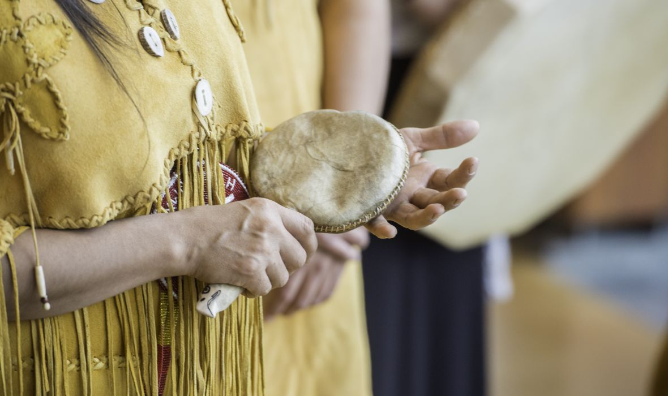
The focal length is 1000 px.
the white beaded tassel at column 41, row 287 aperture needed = 0.7 cm
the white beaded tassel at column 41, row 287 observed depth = 82.9 cm
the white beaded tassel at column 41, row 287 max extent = 3.8 cm
